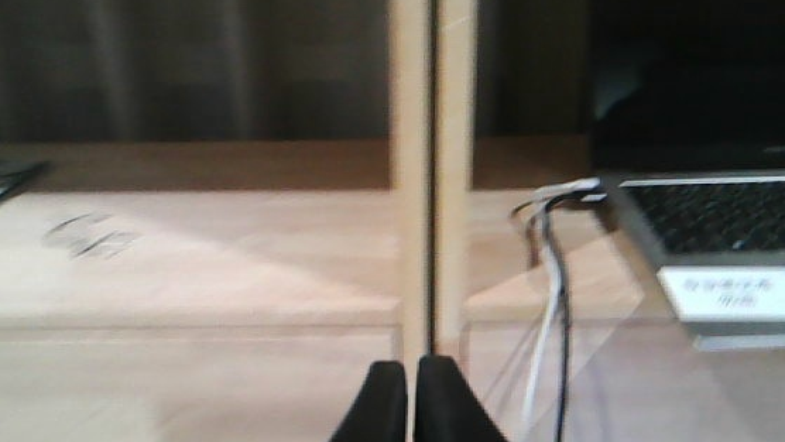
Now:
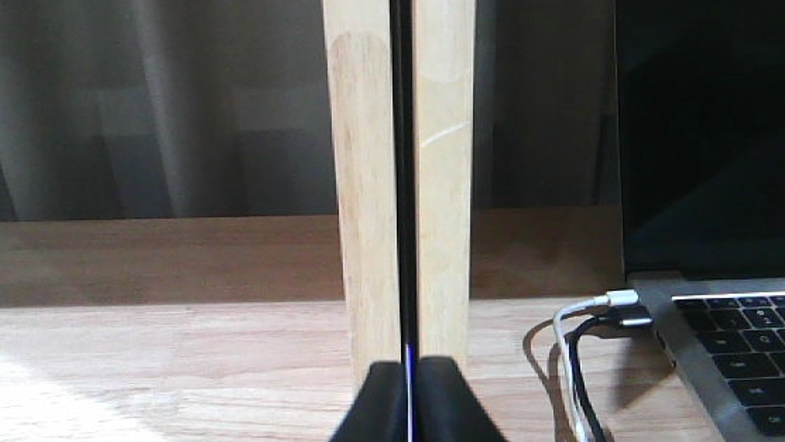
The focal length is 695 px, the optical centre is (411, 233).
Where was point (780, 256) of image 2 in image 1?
[706, 159]
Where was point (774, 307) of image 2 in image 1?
[695, 189]
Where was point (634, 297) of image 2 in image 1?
[594, 183]
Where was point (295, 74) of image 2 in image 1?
[338, 32]
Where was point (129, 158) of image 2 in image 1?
[203, 101]
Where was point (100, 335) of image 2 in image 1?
[206, 207]
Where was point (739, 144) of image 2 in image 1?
[676, 74]
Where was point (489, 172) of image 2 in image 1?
[493, 114]
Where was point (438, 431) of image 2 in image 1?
on the gripper
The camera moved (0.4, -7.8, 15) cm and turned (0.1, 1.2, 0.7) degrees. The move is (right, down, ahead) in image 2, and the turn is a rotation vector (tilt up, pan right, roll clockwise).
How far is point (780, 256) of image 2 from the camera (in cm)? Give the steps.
Match in image 1: (706, 159)
Lens distortion: small
Without the rotation = (706, 159) rotated by (-0.1, -1.2, -0.7) degrees = (688, 157)
Disparity in y = 157 - 256 = -99 px
Pixels from centre = 157 - 233 = -76 px
Depth = (focal length * move down - pixels from centre * move ahead) / disparity = (695 * (-7.8) - (-76) * 15) / (-99) = (-5421 - (-1140)) / (-99) = -4281 / (-99) = 43.2 cm
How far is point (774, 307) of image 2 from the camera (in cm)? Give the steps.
Match in image 1: (695, 189)
Lens distortion: small
Without the rotation = (695, 189) rotated by (-0.1, -1.2, -0.7) degrees = (678, 187)
Disparity in y = 187 - 307 = -120 px
Pixels from centre = 187 - 233 = -46 px
Depth = (focal length * move down - pixels from centre * move ahead) / disparity = (695 * (-7.8) - (-46) * 15) / (-120) = (-5421 - (-690)) / (-120) = -4731 / (-120) = 39.4 cm
